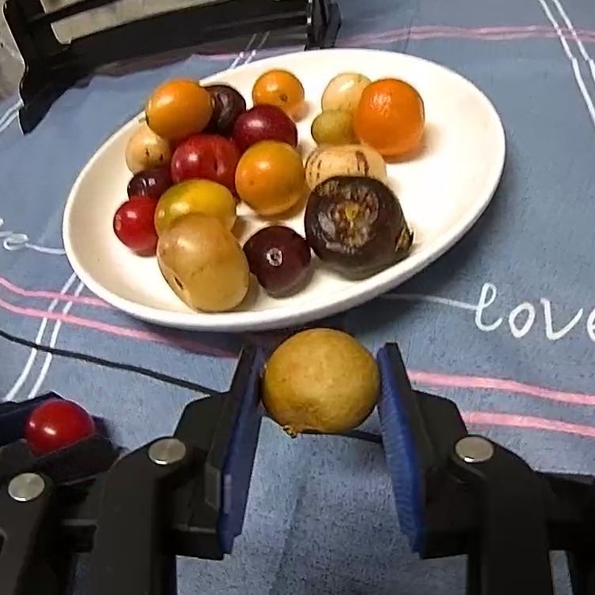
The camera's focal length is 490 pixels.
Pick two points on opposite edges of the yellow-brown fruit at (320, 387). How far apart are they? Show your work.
Real span: about 2.6 cm
Edges: (319, 327), (321, 433)
Span in the image = sqrt((321 - 319)^2 + (433 - 327)^2) = 106 px
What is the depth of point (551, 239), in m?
0.215
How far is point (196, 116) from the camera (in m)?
0.260
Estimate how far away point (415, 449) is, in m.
0.080
